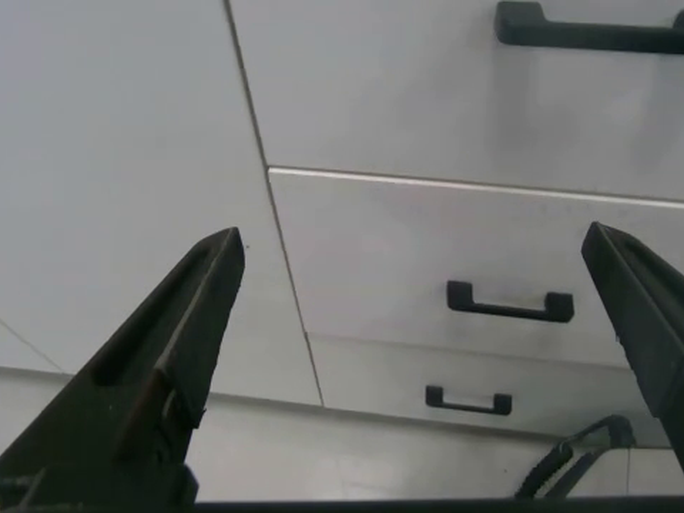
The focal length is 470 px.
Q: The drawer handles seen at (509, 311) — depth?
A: roughly 14.4 in
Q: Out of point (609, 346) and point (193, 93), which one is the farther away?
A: point (609, 346)
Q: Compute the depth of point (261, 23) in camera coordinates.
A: roughly 9.4 in
